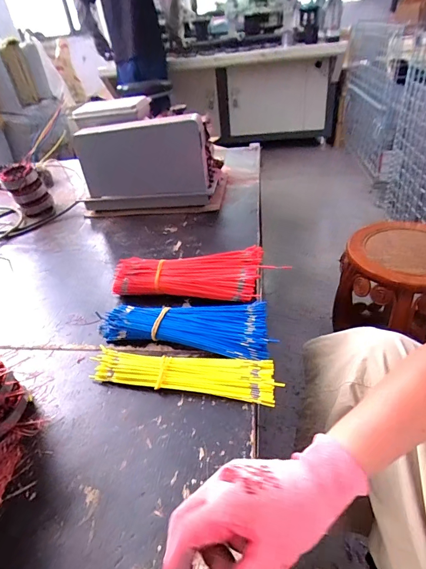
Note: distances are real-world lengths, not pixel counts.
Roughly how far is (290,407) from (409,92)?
1180mm

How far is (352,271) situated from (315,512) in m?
0.784

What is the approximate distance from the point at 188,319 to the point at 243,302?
9.9 centimetres

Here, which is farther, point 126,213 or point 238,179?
point 238,179

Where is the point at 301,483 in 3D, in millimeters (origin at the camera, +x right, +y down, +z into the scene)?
(65, 145, 259)

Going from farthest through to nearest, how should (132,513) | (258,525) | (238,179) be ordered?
(238,179), (132,513), (258,525)

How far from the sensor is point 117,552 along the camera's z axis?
1.063ft

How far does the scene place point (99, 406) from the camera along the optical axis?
1.483 feet

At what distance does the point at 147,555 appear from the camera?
318 millimetres

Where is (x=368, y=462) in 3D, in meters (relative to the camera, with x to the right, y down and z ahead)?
(0.120, 0.138, 0.275)

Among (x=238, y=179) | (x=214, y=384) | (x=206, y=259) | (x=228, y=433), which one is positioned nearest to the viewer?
(x=228, y=433)

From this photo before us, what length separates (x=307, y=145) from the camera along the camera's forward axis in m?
2.651

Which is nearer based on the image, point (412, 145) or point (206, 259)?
point (206, 259)

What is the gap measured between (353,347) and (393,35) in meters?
1.503

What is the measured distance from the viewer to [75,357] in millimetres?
516

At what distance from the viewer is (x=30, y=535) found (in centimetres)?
34.5

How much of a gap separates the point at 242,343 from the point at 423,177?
41.78 inches

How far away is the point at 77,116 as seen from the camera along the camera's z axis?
86.0 centimetres

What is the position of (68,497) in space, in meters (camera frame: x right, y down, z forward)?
(-0.150, 0.222, 0.369)

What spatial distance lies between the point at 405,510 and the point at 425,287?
22.22 inches

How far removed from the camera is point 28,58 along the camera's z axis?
225.0 centimetres

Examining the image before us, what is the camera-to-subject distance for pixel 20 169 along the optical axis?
892 millimetres

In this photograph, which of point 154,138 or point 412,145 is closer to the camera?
point 154,138
